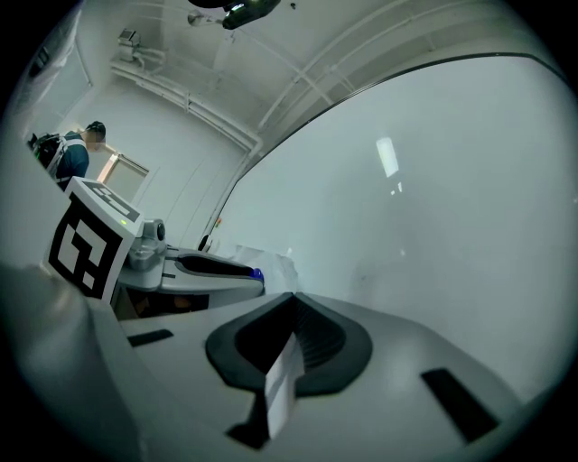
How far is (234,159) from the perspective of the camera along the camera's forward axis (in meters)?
1.896

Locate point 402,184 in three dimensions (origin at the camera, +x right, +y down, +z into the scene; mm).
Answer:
(86, -34, 85)

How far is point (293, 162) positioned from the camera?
9.79 inches

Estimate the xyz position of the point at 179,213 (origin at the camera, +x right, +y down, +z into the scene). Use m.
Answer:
(-1.433, -0.186, 1.455)

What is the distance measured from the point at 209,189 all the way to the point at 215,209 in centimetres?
30.3

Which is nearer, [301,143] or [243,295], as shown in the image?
[243,295]

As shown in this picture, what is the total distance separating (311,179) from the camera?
0.592 feet

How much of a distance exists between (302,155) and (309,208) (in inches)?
5.28

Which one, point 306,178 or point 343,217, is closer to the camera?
point 343,217

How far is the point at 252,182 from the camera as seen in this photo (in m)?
0.430

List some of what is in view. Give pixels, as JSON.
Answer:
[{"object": "sheet", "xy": [282, 383]}, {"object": "person", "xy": [77, 154]}]

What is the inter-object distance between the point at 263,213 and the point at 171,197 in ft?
6.258

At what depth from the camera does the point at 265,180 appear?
0.330m

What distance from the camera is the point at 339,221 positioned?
0.392 ft

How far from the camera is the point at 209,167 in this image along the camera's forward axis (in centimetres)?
168.7

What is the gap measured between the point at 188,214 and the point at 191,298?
6.258 ft

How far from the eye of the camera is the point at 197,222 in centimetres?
158.4

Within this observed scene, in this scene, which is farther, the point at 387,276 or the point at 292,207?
the point at 292,207
